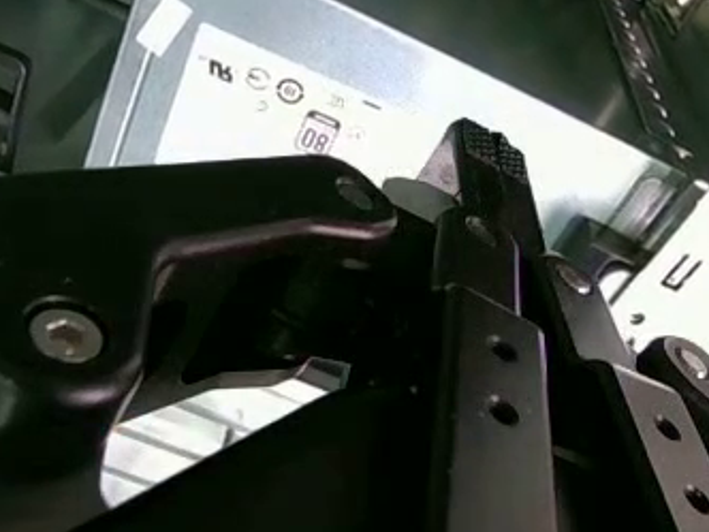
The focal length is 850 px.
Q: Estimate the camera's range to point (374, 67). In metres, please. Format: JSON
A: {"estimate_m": 0.199}
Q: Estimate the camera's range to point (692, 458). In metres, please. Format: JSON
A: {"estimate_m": 0.089}
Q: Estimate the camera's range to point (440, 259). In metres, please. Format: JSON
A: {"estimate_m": 0.112}
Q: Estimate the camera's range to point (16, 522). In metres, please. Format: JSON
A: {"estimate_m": 0.069}
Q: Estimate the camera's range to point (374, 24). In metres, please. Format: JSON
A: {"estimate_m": 0.193}
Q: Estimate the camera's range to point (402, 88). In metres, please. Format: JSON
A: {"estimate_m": 0.201}
